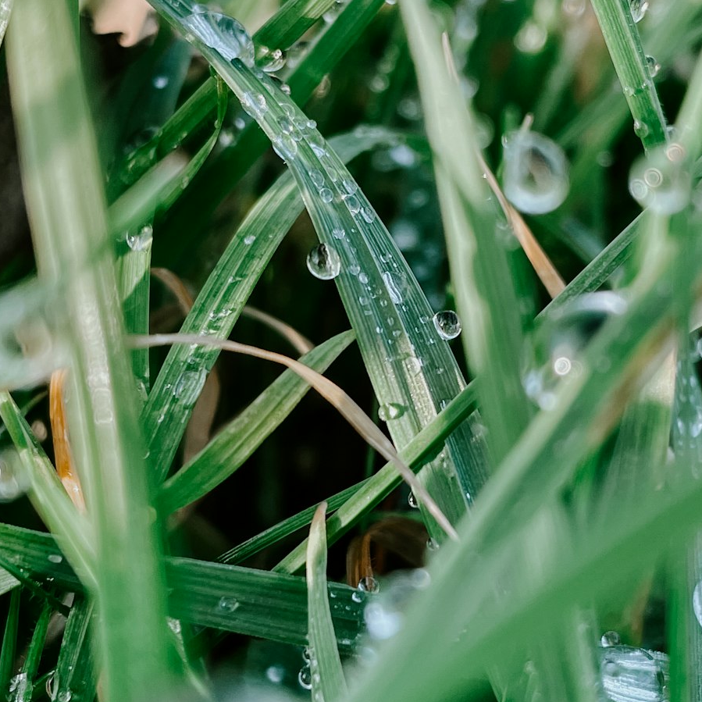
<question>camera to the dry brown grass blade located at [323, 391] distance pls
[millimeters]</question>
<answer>about 57 mm</answer>
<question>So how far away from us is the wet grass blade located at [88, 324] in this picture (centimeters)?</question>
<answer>about 4.8 cm</answer>
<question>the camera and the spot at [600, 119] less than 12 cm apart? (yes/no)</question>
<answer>yes</answer>
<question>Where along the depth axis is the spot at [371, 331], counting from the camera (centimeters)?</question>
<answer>about 6.0 cm</answer>
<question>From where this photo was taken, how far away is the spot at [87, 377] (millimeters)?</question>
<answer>about 47 mm</answer>
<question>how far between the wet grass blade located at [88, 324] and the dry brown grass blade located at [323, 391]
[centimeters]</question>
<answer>about 1.3 cm</answer>
